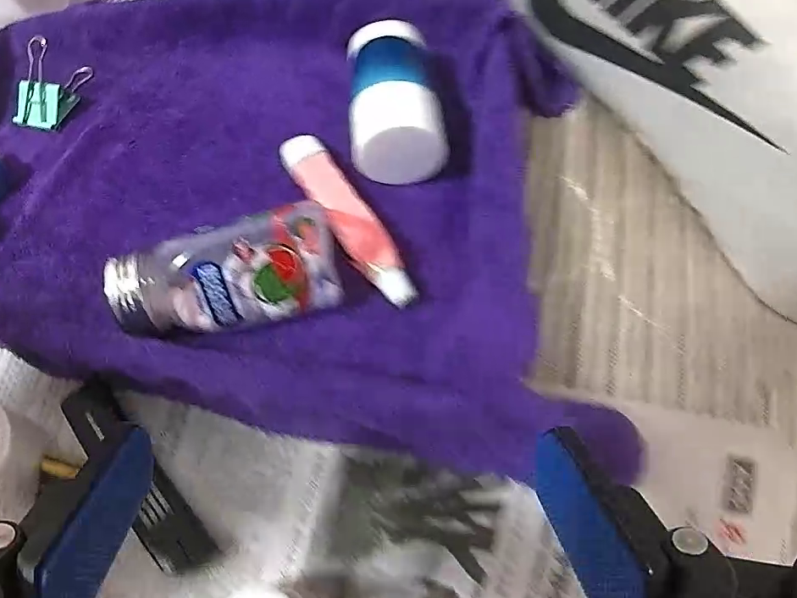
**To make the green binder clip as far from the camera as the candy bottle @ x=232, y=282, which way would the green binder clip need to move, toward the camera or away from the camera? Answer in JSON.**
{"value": "toward the camera"}

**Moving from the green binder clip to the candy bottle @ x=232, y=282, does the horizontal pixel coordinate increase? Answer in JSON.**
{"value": "yes"}

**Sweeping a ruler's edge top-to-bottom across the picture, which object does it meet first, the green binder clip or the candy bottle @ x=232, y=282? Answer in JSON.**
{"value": "the green binder clip"}

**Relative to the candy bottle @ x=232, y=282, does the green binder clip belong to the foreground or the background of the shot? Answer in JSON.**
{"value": "the background"}

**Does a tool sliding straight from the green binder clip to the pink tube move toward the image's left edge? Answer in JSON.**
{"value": "no"}

